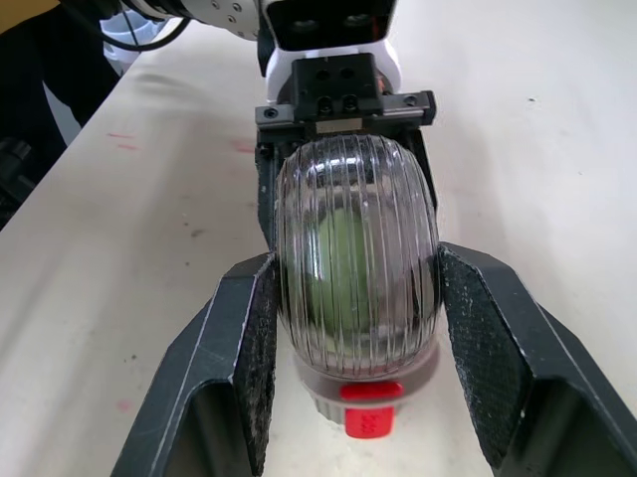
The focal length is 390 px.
Checking: how far is the spot at pixel (296, 248) from my camera right now? Answer in metres. Return JSON.
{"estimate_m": 0.093}
hey which is further back, the spot at pixel (241, 382) or the spot at pixel (63, 274)
Return JSON.
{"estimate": "spot at pixel (63, 274)"}
i need the depth for the spot at pixel (343, 397)
Answer in metres. Return JSON.
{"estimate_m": 0.096}
Which one is farther, camera-wise: the spot at pixel (275, 16) or the spot at pixel (72, 383)? Return JSON.
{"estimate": "spot at pixel (72, 383)"}
What's the camera depth reading for the spot at pixel (365, 35)? Answer in metres. Return JSON.
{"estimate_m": 0.139}
